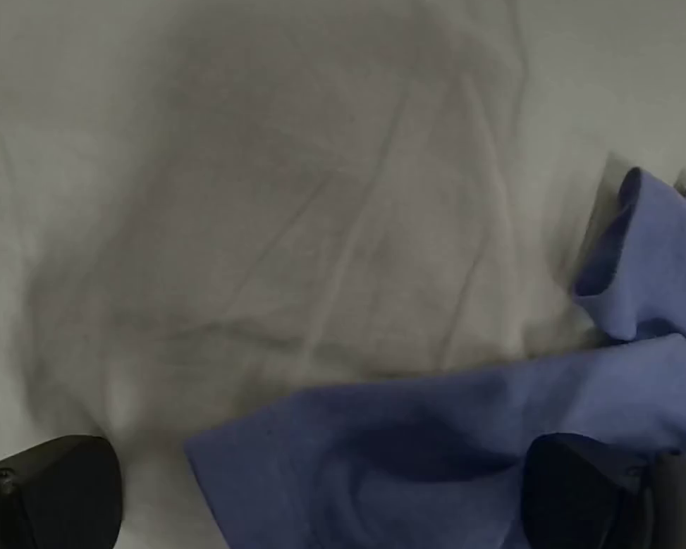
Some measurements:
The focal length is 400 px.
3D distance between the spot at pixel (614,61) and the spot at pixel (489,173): 4 inches
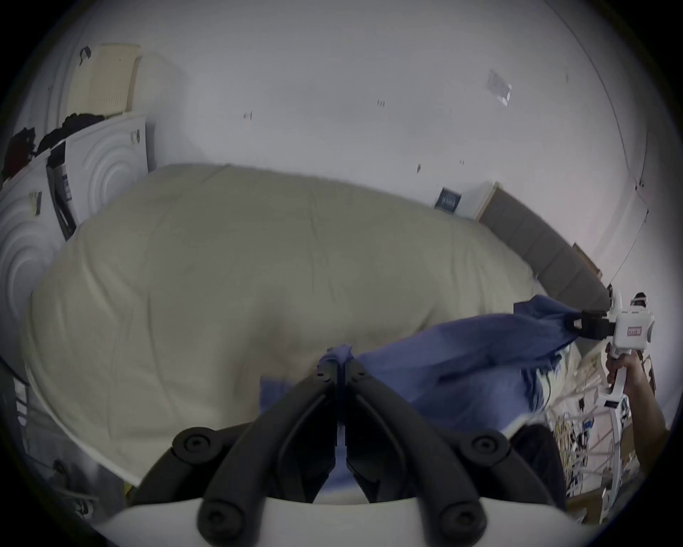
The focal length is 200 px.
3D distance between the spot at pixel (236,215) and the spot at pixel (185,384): 16 inches
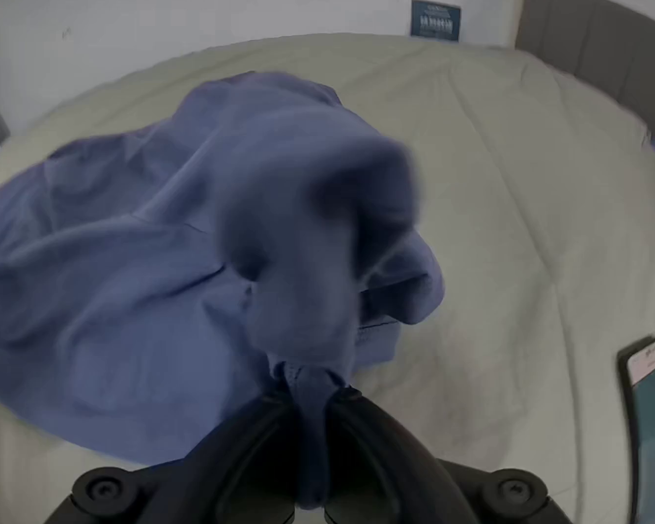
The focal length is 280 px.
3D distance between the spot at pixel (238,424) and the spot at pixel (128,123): 16 inches
